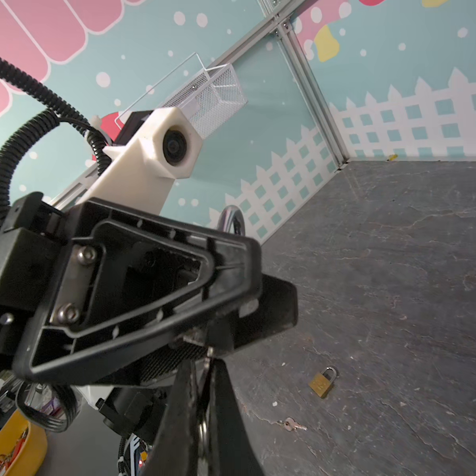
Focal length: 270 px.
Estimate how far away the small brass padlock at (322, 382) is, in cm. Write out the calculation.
Real span ≈ 4.4 cm
Edges: (315, 392), (334, 368)
Span in the image = √((334 − 315)² + (392 − 368)²) = 31 px
Depth = focal length × real span / span in the image = 270 × 4.4 / 31 = 38.3 cm
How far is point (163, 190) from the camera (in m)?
0.169
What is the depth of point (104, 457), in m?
0.535
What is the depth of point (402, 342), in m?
0.363
